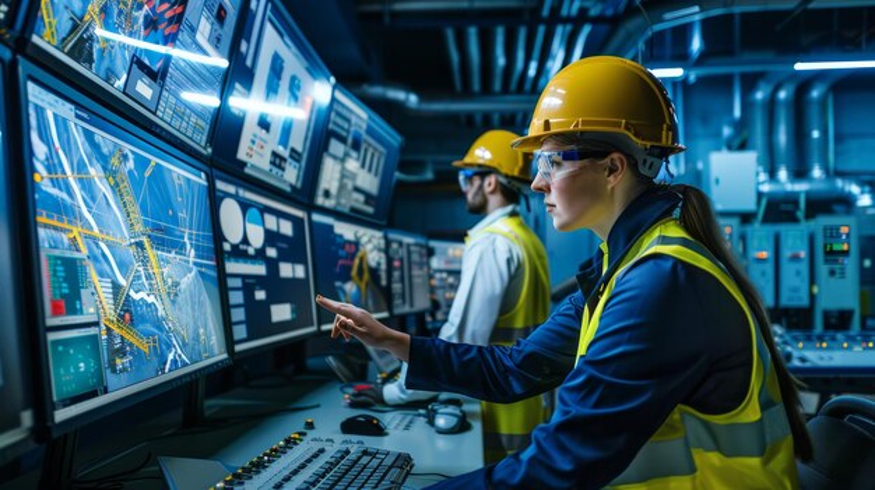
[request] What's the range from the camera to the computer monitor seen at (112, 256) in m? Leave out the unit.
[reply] 1.03
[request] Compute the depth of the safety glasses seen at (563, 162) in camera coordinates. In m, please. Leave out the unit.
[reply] 1.21
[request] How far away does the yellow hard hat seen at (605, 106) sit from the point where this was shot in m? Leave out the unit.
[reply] 1.20
